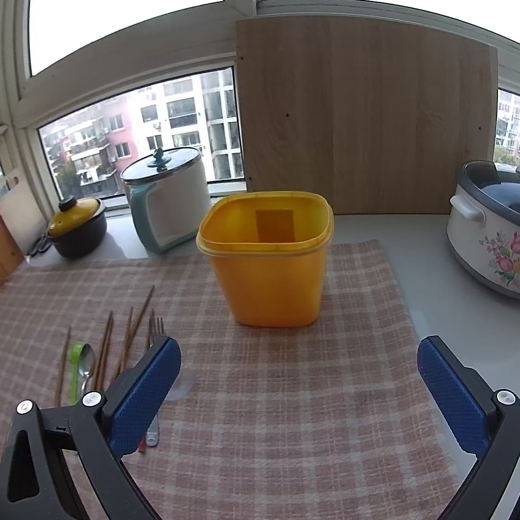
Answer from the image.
> If the column index for the flowered rice cooker at 518,245 were accidentally copied from the utensils at 103,348, would it be too small or too large, with columns numbered left to right?
too small
> With pixel columns counted from the left edge, is the centre column minus the flowered rice cooker at 518,245's column negative or positive?
negative
> Where would you grab the utensils at 103,348, its right or left side, to pull it out toward the nearest side edge of the image?
left
